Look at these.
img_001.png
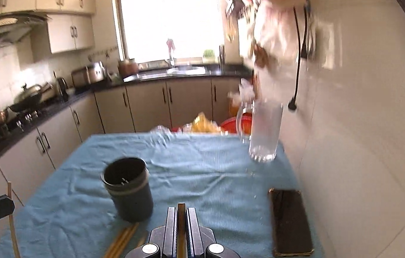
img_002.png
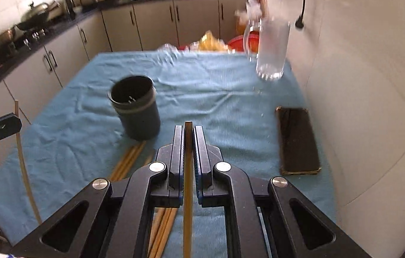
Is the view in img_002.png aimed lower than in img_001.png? yes
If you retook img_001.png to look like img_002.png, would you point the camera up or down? down
